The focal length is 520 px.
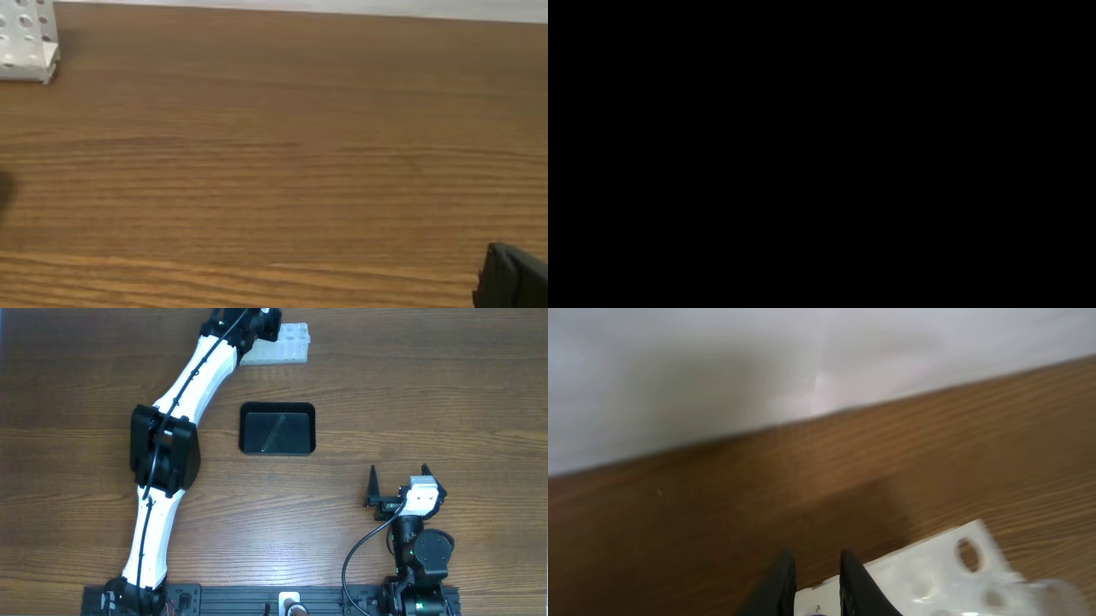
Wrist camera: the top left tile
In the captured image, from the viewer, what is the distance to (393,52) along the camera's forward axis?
55.3 centimetres

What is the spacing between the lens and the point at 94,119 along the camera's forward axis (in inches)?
16.40

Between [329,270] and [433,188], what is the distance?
11.4 centimetres

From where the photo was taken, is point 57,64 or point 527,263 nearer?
point 527,263

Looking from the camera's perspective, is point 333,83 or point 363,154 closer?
point 363,154

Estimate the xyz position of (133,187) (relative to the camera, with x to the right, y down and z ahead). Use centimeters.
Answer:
(-9.7, 2.3, 35.7)

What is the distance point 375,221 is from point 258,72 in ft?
0.670

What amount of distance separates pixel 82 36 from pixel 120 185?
24.4 centimetres

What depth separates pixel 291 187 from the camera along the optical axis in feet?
1.227

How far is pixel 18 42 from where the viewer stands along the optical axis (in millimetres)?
421

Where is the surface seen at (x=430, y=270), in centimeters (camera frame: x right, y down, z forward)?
(9.2, 6.9, 32.8)

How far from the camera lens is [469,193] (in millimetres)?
388

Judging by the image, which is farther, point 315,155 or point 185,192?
point 315,155

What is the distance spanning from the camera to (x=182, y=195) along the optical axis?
0.357 m

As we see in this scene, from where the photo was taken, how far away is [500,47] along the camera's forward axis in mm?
588

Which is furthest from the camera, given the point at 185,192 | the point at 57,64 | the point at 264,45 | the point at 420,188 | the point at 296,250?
the point at 264,45

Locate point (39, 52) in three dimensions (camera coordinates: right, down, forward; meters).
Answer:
(-0.203, -0.087, 0.431)

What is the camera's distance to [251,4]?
0.610 metres

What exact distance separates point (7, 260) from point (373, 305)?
21.1cm

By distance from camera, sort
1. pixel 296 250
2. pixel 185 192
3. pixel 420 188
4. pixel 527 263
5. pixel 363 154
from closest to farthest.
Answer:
pixel 527 263, pixel 296 250, pixel 185 192, pixel 420 188, pixel 363 154

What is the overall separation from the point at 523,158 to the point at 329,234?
0.609ft

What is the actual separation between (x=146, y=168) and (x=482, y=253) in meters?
0.229

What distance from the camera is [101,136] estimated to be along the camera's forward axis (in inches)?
15.69
